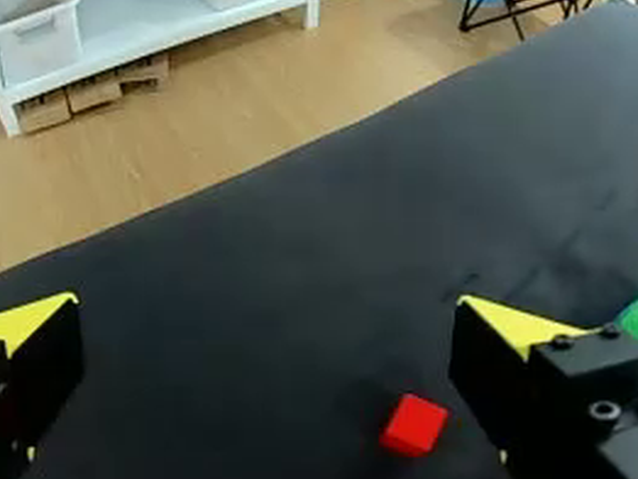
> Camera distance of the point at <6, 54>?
That's 3.9 ft.
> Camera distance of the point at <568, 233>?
That's 1.4 ft.
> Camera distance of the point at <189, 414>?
That's 1.1 ft.
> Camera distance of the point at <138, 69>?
That's 4.9 ft.
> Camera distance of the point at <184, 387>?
That's 1.1 ft.
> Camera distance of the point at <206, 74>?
That's 5.2 ft.
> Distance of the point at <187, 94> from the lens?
Approximately 5.0 ft.
